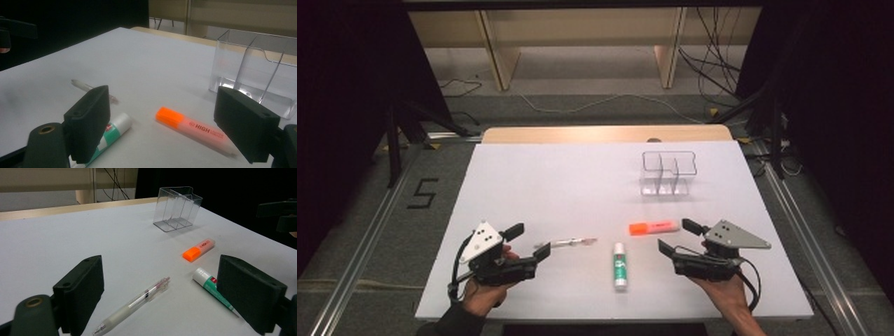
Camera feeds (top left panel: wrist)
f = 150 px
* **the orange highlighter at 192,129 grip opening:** 2.7 cm.
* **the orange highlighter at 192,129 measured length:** 11.4 cm.
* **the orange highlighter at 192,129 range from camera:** 21.4 cm.
